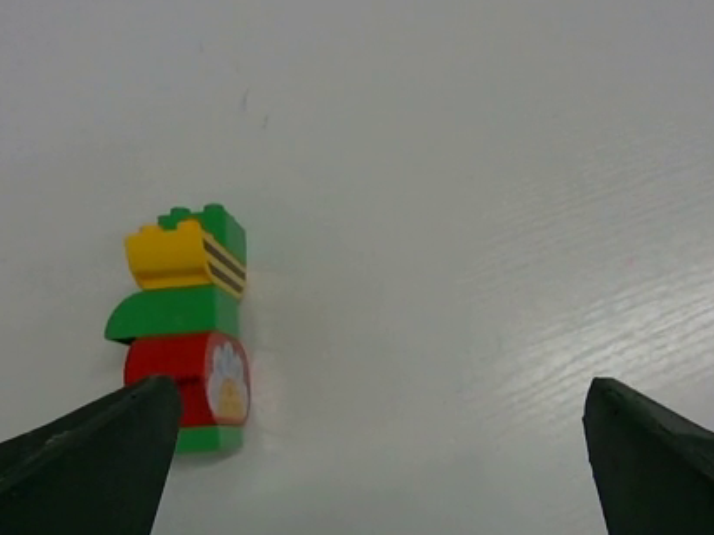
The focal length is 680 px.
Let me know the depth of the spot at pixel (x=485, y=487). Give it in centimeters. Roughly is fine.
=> 29 cm or so.
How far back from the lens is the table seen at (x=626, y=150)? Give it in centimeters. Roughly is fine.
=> About 32 cm.
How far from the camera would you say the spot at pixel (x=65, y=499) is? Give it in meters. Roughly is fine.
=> 0.10 m from the camera.
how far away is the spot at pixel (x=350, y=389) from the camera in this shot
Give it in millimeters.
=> It's about 311 mm away.
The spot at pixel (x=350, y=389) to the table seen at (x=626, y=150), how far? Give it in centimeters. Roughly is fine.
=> I'd say 18 cm.
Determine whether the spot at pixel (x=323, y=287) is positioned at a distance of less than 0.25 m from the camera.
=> Nope
